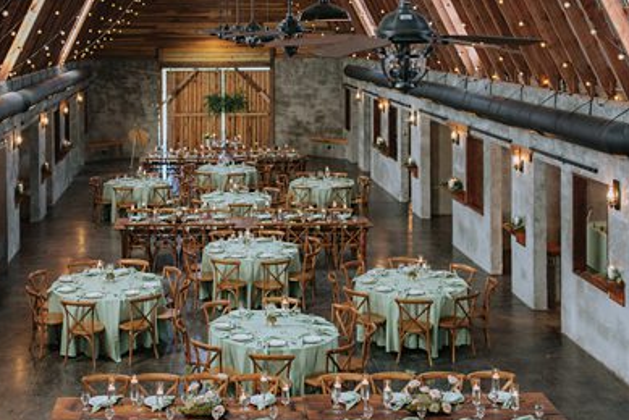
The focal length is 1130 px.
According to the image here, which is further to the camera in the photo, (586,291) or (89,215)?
(89,215)

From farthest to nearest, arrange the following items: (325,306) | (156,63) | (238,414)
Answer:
(156,63)
(325,306)
(238,414)

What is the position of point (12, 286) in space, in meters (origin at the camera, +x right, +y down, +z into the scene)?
(-5.07, 1.29, 18.90)

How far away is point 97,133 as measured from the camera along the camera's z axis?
3777cm

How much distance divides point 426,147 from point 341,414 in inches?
641

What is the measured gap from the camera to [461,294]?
14963 millimetres

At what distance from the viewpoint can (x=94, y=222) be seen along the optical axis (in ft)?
83.3

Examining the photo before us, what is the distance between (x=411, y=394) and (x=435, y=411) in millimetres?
295

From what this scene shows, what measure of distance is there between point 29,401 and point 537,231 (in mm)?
8338

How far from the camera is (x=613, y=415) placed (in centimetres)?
1242

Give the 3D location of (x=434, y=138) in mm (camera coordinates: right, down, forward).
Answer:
(2826, -1701, 26679)

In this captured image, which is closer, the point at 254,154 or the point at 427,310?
the point at 427,310

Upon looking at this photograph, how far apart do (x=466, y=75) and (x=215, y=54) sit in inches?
663

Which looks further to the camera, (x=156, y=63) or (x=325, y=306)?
(x=156, y=63)

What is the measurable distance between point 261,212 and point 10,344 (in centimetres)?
680

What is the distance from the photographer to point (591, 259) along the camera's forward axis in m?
18.1

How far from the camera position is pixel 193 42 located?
36358 millimetres

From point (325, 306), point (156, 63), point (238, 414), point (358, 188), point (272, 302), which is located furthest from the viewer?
point (156, 63)

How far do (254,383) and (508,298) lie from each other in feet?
25.7

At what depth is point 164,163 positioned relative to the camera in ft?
97.4

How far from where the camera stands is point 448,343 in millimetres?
15245

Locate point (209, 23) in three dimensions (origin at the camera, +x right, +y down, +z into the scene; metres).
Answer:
(-3.35, -5.95, 35.72)

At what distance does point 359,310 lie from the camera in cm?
1535
